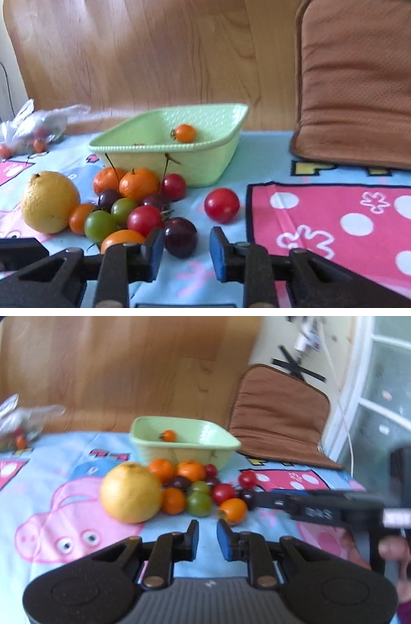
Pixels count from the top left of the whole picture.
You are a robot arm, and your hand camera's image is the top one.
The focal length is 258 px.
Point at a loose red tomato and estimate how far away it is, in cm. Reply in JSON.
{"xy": [221, 205], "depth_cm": 16.6}
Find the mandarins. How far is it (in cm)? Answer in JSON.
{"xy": [140, 183], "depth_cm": 19.4}
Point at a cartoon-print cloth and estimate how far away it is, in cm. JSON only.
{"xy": [347, 212], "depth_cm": 15.0}
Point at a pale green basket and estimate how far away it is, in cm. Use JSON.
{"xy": [211, 165], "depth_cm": 20.1}
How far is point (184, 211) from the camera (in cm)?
19.1
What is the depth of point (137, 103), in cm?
42.7
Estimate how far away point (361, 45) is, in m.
0.229
